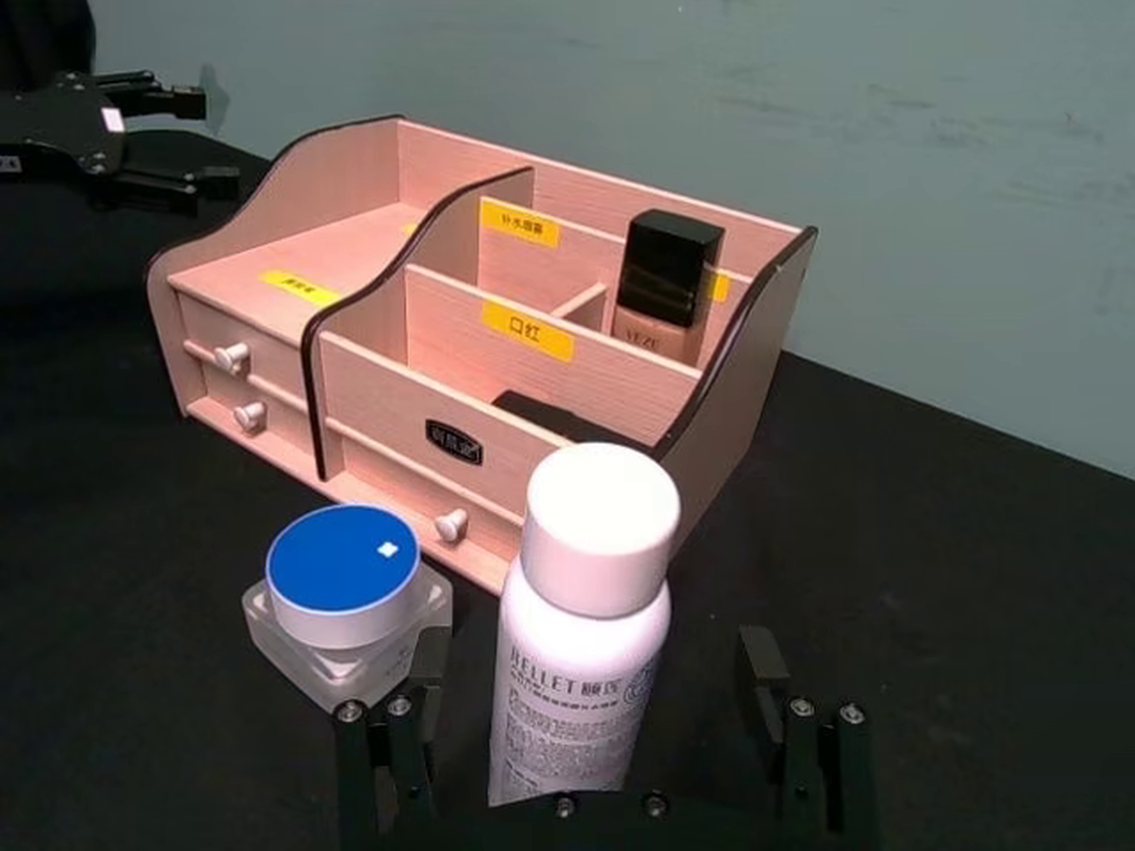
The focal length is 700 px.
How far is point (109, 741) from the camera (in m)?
0.243
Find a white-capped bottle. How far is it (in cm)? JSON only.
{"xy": [586, 601], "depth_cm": 15.4}
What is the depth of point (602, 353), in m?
0.299
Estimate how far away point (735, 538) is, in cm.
35.8
